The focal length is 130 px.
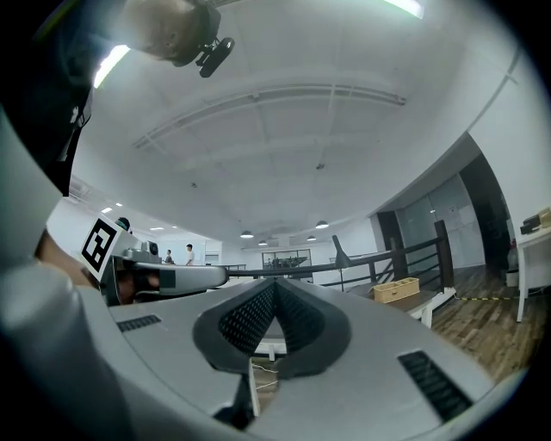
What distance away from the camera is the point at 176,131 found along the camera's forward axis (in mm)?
1991

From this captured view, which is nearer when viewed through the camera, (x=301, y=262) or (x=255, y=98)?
(x=255, y=98)

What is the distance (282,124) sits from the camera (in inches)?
92.45

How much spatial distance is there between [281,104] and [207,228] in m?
4.965

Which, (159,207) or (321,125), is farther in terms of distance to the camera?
(159,207)

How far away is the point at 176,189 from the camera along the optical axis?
134.56 inches

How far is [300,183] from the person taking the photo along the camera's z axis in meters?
4.371

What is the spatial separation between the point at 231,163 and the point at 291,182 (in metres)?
2.019

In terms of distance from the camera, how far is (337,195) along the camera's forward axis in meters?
5.397

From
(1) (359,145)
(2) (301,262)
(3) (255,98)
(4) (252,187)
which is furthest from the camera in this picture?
(2) (301,262)

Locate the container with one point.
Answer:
[397,290]

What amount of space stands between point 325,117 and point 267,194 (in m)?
3.185

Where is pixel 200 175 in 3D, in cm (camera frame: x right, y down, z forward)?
(-226.3, -120.0, 351.0)

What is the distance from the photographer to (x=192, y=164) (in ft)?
10.074

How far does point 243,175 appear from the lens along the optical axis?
377.1cm

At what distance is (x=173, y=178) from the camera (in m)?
3.200

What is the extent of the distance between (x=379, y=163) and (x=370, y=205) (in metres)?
1.264

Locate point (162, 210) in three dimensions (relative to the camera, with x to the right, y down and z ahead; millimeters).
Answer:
(-3479, -140, 3262)
